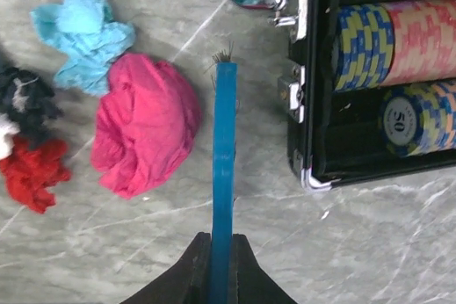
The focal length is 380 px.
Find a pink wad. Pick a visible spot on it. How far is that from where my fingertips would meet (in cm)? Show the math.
Where the fingertips would meet: at (221, 241), depth ≈ 14.9 cm
Pink wad: at (148, 119), depth ≈ 18.0 cm
Ahead = object depth − fingertip depth = 18.0 − 14.9 = 3.1 cm
Right of the fingertips ≈ -3.6 cm
Down from the fingertips ≈ -5.3 cm
Total distance = √(ahead² + right² + down²) = √(3.1² + (-3.6)² + (-5.3)²) = 7.1 cm
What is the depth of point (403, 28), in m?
0.17
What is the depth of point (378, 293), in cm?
34.7
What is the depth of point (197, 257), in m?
0.11
